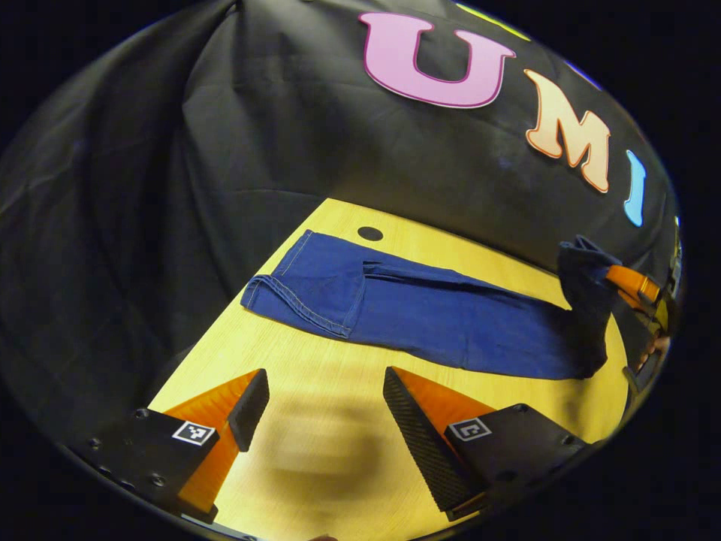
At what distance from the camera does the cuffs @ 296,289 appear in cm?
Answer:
31.2
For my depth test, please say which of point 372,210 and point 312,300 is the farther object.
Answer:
point 372,210
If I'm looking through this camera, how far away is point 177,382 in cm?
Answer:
17.2
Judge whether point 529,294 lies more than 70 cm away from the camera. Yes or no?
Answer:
No
